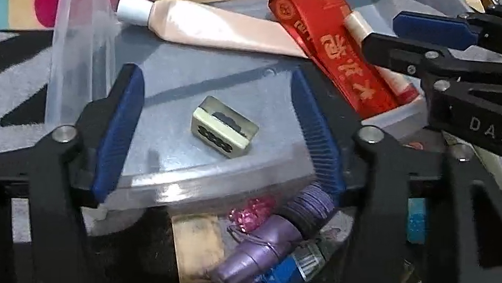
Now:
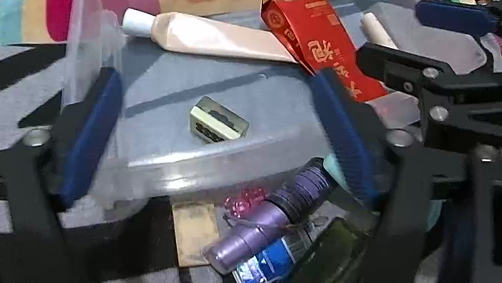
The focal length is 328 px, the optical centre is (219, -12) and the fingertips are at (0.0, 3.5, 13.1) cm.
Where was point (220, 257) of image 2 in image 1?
[225, 277]
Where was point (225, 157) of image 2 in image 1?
[231, 165]
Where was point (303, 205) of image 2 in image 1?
[316, 218]
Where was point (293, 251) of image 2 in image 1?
[303, 267]
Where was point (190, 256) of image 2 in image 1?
[192, 274]
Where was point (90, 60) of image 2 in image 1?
[79, 50]
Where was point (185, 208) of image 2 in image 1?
[186, 220]
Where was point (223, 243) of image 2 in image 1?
[229, 261]
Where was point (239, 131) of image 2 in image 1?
[247, 135]
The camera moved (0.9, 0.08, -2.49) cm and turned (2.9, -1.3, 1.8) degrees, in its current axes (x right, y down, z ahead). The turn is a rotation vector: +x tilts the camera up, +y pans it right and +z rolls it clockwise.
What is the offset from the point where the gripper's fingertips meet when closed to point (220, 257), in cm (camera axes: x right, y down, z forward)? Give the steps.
Same point in image 1: (225, 277)
Lens distortion: too large to triangulate
Depth by eye ≈ 11.9 cm
Right of the camera ≈ 0.0 cm
Down from the camera ≈ 13.1 cm
Offset = (right, down, depth) - fingertips = (0.0, 13.1, 11.9) - (0.0, 3.5, 13.1) = (0.0, 9.6, -1.2) cm
Between the fingers? no
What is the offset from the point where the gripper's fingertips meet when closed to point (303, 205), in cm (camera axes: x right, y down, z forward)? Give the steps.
Same point in image 1: (316, 218)
Lens distortion: too large to triangulate
Depth by eye ≈ 14.4 cm
Right of the camera ≈ 4.5 cm
Down from the camera ≈ 11.7 cm
Offset = (right, down, depth) - fingertips = (4.5, 11.7, 14.4) - (0.0, 3.5, 13.1) = (4.5, 8.2, 1.3) cm
Between the fingers? no
